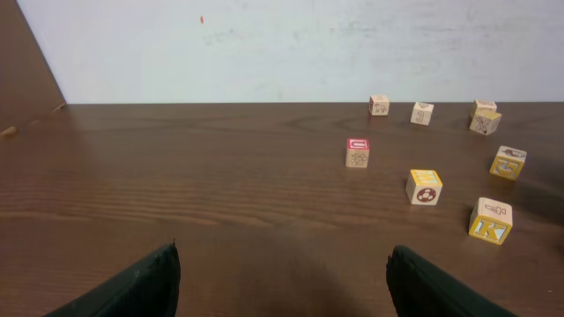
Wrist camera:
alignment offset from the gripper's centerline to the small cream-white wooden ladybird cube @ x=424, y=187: 16.0 cm right, 10.0 cm down
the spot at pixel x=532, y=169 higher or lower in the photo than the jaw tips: higher
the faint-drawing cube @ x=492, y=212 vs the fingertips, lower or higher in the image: higher
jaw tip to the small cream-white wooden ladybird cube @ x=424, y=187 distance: 28.0 cm
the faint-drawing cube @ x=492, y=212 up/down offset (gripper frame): 10.0 cm down
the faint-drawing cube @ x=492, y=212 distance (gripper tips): 28.0 cm
